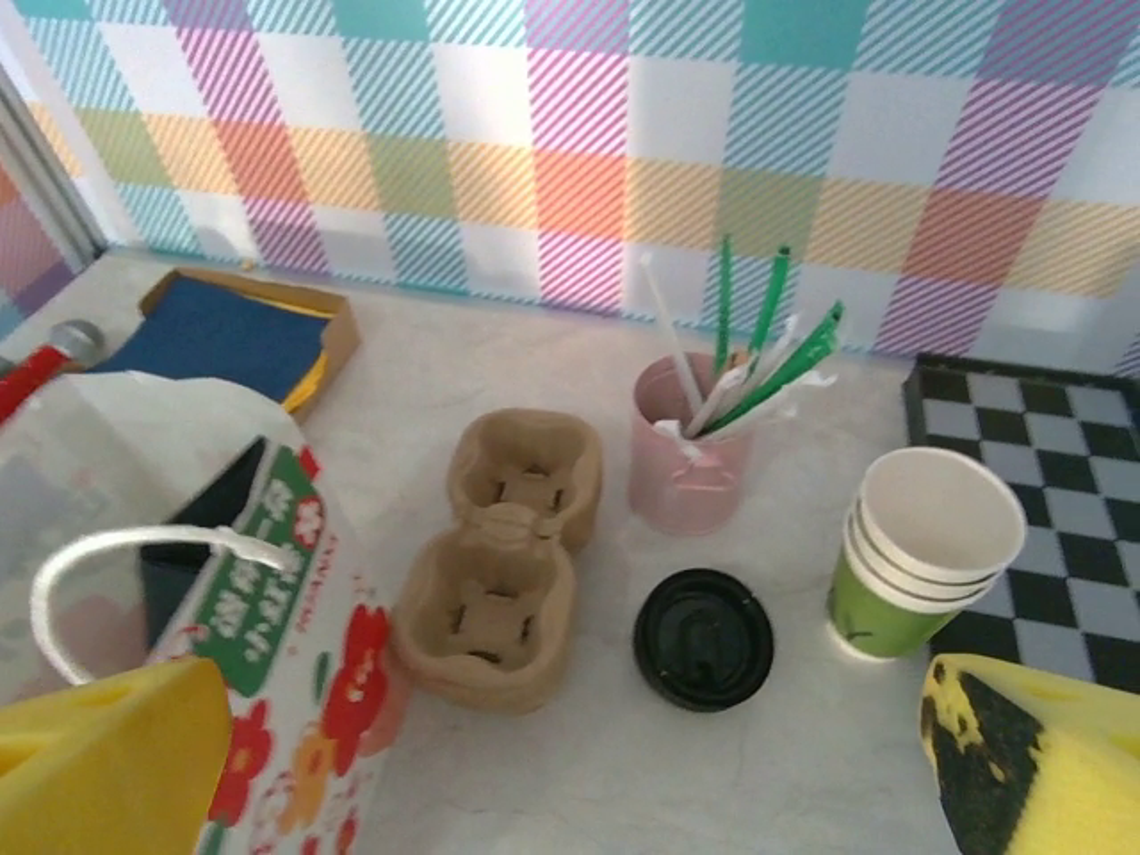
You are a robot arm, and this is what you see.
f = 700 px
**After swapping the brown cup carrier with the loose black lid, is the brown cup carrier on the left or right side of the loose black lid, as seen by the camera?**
Right.

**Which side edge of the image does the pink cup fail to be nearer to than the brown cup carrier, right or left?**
Left.

